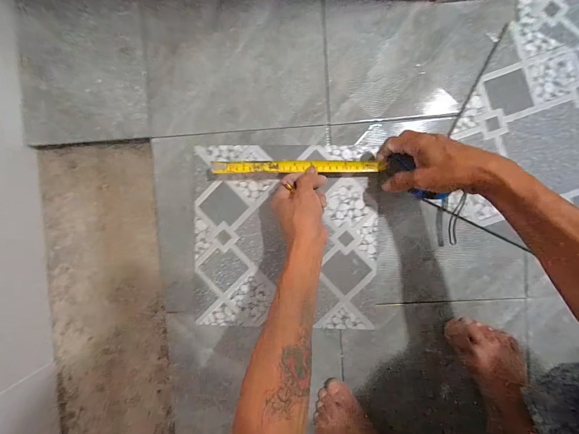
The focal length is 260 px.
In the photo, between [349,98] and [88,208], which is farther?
[88,208]

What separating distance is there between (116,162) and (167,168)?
0.119 meters

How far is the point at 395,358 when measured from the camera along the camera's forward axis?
42.5cm

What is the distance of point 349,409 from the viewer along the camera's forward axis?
0.420 m

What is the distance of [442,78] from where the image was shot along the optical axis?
16.27 inches

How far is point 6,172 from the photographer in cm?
53.8

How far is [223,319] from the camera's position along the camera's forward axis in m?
0.438

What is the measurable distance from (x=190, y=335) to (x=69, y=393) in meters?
0.301

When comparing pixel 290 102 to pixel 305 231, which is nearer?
pixel 305 231

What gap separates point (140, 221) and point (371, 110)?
0.450 meters

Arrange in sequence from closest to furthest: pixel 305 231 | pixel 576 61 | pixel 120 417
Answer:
pixel 305 231 → pixel 576 61 → pixel 120 417

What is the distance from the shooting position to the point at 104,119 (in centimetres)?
45.4

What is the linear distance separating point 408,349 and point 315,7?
0.577 m

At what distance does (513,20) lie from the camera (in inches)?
15.70

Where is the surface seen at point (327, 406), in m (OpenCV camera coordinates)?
(0.063, 0.317, 0.432)

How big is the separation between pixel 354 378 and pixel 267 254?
0.251 metres

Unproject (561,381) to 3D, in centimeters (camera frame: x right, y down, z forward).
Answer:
(33.2, 20.1, 31.5)

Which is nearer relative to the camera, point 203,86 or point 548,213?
point 548,213

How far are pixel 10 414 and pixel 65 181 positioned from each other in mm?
418

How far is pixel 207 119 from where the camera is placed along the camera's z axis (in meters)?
0.434

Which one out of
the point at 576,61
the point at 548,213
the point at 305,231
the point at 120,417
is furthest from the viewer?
the point at 120,417

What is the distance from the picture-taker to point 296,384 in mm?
266

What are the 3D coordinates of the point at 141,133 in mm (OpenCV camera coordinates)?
(-250, -141, 436)
